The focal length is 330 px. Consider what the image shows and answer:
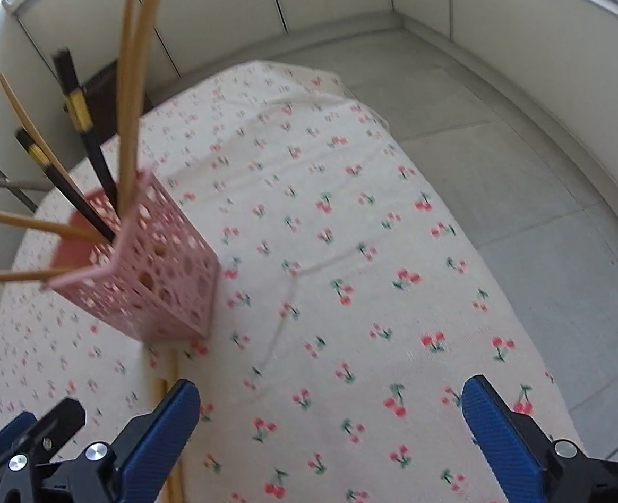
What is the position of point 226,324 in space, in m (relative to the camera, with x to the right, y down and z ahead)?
(-0.058, 0.050, 0.222)

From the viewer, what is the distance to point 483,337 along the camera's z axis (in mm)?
171

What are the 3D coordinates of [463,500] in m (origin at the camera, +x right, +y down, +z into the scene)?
(0.082, 0.132, 0.124)

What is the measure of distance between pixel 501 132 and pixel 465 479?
727 millimetres

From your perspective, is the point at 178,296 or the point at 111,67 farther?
the point at 111,67

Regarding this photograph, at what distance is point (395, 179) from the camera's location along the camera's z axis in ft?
0.83

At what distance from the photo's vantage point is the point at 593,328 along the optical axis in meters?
0.36

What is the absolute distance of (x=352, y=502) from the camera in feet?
0.46

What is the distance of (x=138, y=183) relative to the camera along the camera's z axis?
167 mm

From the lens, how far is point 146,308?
17.6cm

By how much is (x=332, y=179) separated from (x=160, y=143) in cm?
25.5

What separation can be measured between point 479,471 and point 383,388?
3.01 inches

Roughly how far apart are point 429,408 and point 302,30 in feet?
4.05

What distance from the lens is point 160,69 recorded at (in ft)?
3.15

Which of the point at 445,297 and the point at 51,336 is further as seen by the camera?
the point at 51,336

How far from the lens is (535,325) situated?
1.298 ft

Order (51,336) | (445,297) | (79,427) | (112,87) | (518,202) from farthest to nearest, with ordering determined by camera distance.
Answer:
1. (112,87)
2. (518,202)
3. (51,336)
4. (445,297)
5. (79,427)

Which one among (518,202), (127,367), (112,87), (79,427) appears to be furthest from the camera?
(112,87)

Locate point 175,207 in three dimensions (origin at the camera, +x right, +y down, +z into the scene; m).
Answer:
(-0.088, -0.031, 0.204)

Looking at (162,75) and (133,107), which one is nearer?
(133,107)

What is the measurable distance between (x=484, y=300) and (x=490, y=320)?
0.01 m

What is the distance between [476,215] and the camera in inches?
20.52

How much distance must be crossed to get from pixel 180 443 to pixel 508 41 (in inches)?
33.57
